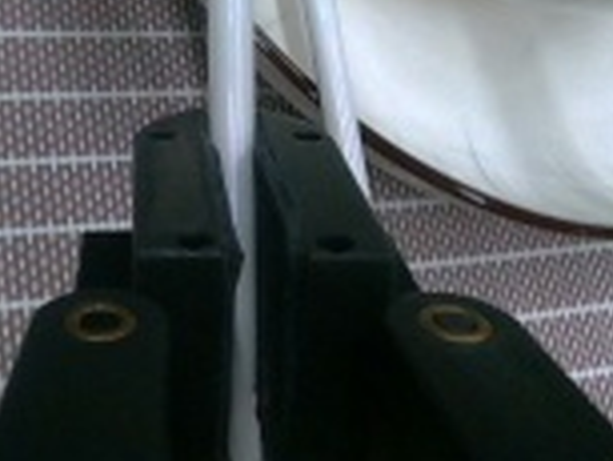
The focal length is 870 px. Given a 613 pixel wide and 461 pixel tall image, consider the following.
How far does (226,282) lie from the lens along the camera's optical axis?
0.079 m

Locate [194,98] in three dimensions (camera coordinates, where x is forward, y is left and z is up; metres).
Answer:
(0.169, 0.022, 0.026)

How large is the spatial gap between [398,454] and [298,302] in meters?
0.015

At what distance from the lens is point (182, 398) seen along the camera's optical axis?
0.082m

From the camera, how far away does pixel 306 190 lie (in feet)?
0.295

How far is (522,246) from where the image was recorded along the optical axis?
0.196 metres

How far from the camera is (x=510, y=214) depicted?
154 millimetres

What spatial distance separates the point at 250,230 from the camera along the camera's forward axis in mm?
97

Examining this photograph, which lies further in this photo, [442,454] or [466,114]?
[466,114]

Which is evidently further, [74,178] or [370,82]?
[370,82]

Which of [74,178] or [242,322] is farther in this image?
[74,178]

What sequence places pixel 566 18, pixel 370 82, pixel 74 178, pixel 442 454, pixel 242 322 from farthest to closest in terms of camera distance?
pixel 566 18 → pixel 370 82 → pixel 74 178 → pixel 242 322 → pixel 442 454

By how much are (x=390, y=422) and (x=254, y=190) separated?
3.1 centimetres

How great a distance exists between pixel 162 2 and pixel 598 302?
112 millimetres

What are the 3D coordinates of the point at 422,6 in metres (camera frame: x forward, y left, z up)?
(0.192, -0.024, 0.049)

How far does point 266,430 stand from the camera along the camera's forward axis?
9.1 cm

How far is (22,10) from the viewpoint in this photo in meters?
0.157

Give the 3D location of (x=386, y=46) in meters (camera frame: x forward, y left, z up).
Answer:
(0.184, -0.016, 0.038)

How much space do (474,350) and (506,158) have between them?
118 millimetres

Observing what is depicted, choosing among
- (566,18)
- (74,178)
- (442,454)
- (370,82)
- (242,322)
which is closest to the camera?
(442,454)

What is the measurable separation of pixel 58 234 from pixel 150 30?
4.6 centimetres

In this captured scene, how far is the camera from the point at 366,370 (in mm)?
82

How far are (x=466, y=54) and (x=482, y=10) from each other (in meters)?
0.012
